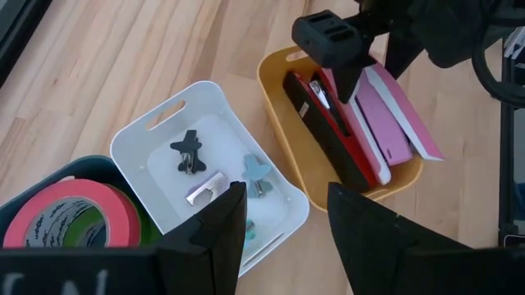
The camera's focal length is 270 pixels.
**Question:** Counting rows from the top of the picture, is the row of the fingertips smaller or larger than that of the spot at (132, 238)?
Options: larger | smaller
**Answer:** smaller

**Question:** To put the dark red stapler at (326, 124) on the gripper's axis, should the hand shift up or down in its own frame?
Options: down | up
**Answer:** down

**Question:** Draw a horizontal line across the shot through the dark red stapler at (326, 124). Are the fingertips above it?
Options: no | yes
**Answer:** no

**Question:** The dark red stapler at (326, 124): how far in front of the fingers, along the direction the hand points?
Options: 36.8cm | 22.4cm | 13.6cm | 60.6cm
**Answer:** 22.4cm

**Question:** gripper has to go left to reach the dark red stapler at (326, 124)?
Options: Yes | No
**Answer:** No

